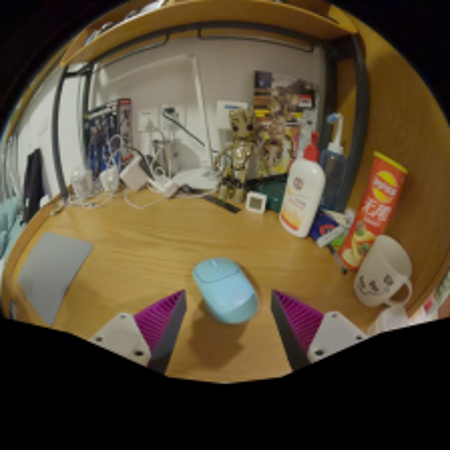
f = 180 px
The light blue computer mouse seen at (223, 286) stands 33 millimeters high.
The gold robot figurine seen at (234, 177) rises 212 millimeters from the work surface.
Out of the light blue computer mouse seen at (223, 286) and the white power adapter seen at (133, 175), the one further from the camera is the white power adapter.
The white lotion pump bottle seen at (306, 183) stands 168 millimeters high.
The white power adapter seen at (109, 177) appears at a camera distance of 450 millimeters.
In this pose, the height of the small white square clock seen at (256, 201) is 42 millimeters.
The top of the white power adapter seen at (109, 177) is 61 millimeters above the work surface.
